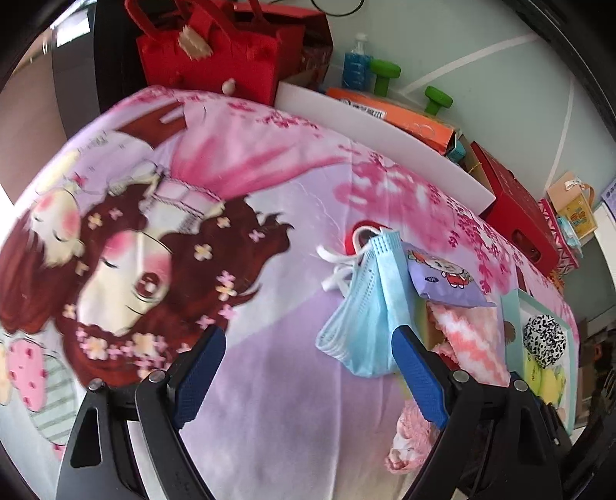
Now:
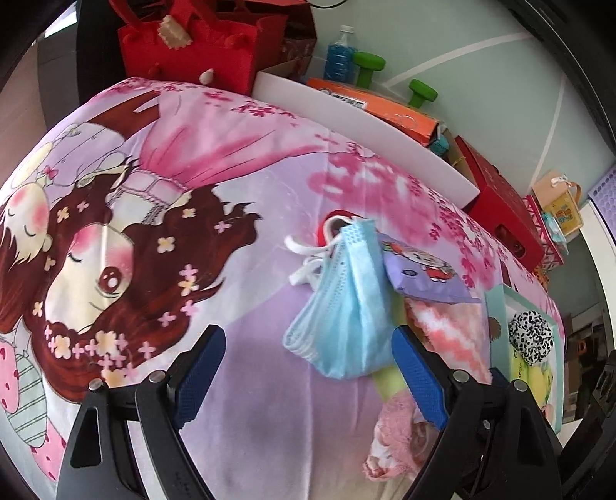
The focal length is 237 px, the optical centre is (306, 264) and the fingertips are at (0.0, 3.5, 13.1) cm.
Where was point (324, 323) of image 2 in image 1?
[354, 326]
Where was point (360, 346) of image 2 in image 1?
[387, 347]
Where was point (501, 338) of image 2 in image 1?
[515, 341]
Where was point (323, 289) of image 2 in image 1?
[353, 294]
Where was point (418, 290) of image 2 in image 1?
[439, 295]
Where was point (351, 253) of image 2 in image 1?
[379, 262]
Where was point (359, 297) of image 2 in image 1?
[386, 302]
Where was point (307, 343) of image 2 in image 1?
[339, 344]
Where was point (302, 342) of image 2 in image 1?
[335, 343]
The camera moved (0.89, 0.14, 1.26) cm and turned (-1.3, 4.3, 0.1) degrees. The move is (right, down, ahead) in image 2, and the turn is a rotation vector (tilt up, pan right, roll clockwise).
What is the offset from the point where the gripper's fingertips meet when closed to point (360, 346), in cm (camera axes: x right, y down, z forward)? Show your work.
In image 1: (387, 347)
Lens distortion: small
Without the rotation = (387, 347) rotated by (1.3, -4.3, -0.1) degrees = (367, 339)
Disparity in x = 367 − 360 = 7 px, too small to triangulate
Depth by eye ≈ 12.2 cm
Right of the camera ≈ 3.0 cm
Down from the camera ≈ 4.5 cm
From the fingertips = (right, down, depth) − fingertips = (3.0, 4.5, 12.2) − (0.0, 3.5, 13.1) = (3.0, 1.0, -0.9) cm
Is that point where the fingertips would close? maybe
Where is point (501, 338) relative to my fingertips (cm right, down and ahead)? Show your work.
In image 1: (515, 341)
Lens distortion: too large to triangulate
Depth by eye ≈ 19.2 cm
Right of the camera ≈ 22.1 cm
Down from the camera ≈ 8.4 cm
From the fingertips = (right, down, depth) − fingertips = (22.1, 8.4, 19.2) − (0.0, 3.5, 13.1) = (22.1, 4.9, 6.1) cm
Is that point where the fingertips would close? no
